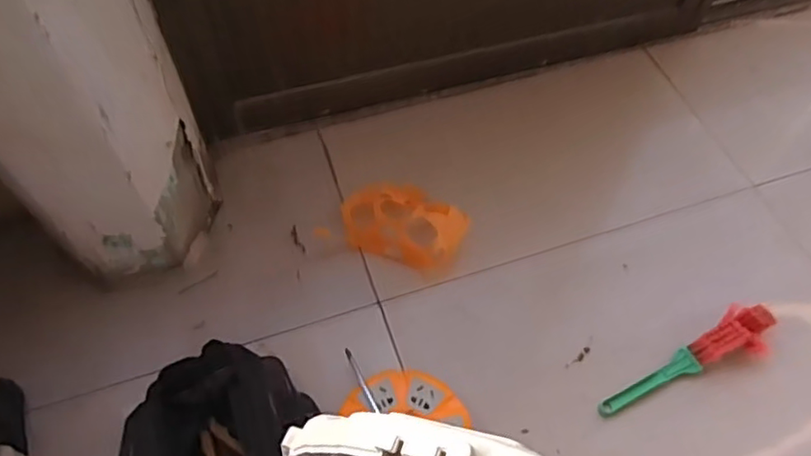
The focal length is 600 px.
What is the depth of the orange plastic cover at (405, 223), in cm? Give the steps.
Edges: (342, 202), (460, 245)
True span across the line of sight ≈ 17.1 cm
Apparent span = √((460 − 342)² + (245 − 202)²) = 126 px
Depth = focal length × true span / apparent span = 600 × 17.1 / 126 = 81.4 cm
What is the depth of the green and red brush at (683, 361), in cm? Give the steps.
Edges: (598, 405), (761, 337)
True span across the line of sight ≈ 21.9 cm
Apparent span = √((761 − 598)² + (405 − 337)²) = 177 px
Depth = focal length × true span / apparent span = 600 × 21.9 / 177 = 74.2 cm
